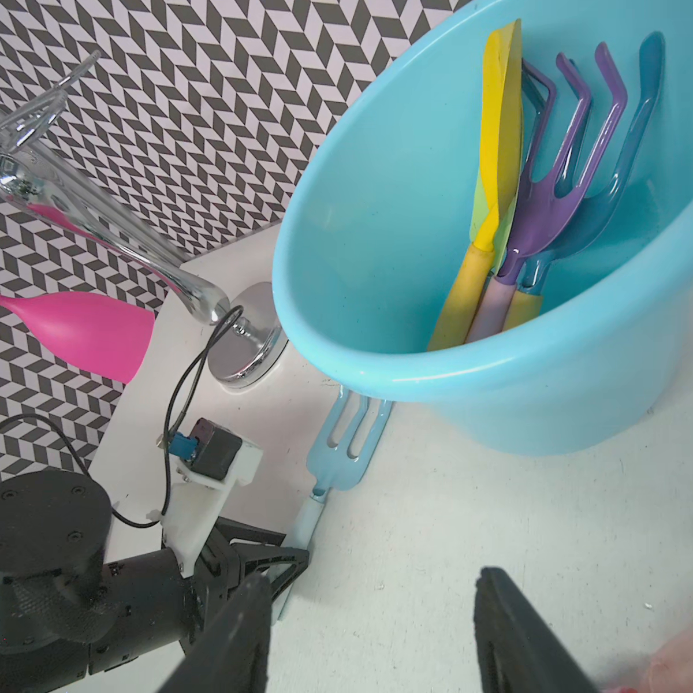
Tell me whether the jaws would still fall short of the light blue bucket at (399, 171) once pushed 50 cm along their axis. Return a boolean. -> false
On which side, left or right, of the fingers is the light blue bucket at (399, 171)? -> The answer is right.
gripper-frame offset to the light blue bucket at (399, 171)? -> Go 2.9 cm to the right, 7.9 cm up and 22.9 cm forward.
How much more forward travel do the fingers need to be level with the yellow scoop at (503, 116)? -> Around 18.2 cm to go.
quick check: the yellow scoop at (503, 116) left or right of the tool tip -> Easy: right.
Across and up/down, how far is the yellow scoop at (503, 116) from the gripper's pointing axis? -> The sideways and vertical offset from the gripper's axis to the yellow scoop at (503, 116) is 7.8 cm to the right and 10.6 cm up.
